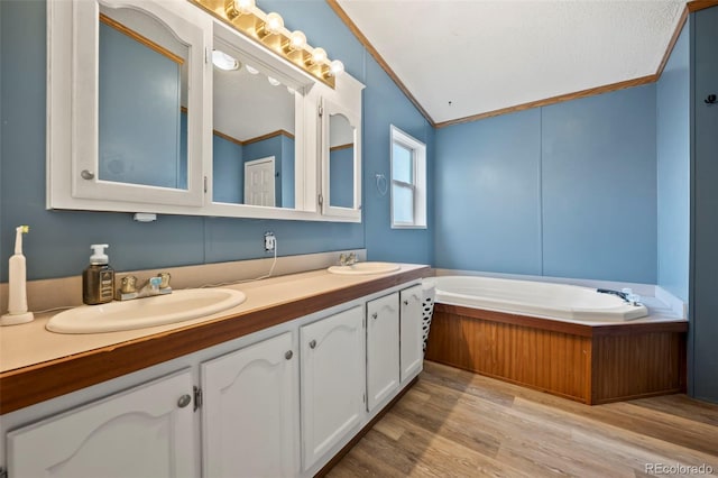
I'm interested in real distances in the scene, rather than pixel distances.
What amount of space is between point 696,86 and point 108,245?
135 inches

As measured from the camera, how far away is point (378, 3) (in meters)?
2.14

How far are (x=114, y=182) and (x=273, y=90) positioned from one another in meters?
0.97

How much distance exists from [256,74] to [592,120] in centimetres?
316

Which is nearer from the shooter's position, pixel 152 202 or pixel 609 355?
pixel 152 202

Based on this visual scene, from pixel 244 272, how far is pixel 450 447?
1.42 m

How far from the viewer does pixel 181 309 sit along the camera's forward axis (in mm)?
1072

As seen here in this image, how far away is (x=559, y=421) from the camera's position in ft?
5.65

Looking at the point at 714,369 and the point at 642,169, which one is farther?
the point at 642,169

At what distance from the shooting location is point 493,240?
3.38 metres

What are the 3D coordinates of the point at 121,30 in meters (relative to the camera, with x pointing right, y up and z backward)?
(-0.86, 0.75, -1.04)

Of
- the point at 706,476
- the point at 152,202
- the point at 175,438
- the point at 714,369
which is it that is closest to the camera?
the point at 175,438

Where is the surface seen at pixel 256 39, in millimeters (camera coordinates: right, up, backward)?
(-523, 1015, -1460)

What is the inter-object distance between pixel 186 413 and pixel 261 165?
1158mm

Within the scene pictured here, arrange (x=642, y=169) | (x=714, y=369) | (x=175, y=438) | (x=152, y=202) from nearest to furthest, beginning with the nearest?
(x=175, y=438)
(x=152, y=202)
(x=714, y=369)
(x=642, y=169)

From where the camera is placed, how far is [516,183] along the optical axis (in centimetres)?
323

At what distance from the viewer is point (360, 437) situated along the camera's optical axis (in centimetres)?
157

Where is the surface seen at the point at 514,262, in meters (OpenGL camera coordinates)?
(1.76, -0.26, -3.25)

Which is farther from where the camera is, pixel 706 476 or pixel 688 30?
pixel 688 30

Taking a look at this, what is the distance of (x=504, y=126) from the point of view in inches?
129

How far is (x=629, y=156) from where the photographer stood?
269cm

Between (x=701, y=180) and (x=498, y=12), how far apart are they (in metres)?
1.79

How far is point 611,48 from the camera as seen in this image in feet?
7.66
